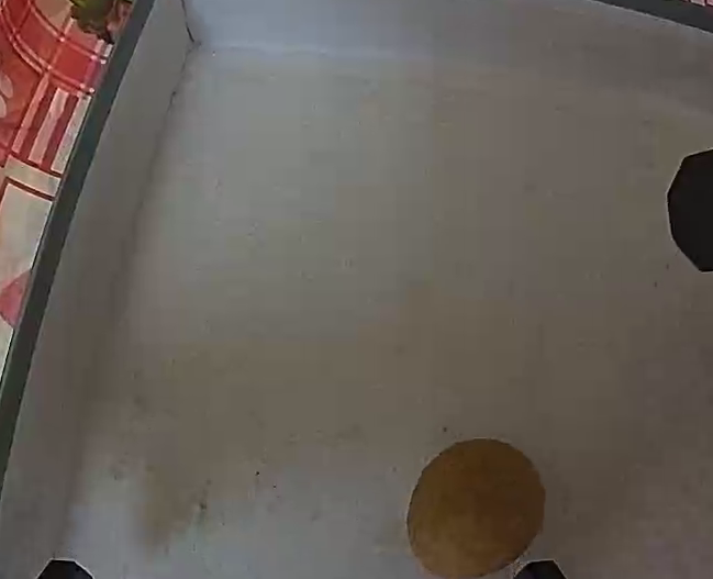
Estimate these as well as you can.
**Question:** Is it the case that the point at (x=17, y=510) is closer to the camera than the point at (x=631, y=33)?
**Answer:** Yes

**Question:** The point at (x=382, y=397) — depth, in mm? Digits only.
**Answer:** 140

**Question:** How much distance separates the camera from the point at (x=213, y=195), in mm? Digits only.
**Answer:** 160

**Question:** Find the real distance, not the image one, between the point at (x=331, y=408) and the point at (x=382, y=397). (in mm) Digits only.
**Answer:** 11

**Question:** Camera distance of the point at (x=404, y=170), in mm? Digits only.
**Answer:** 162

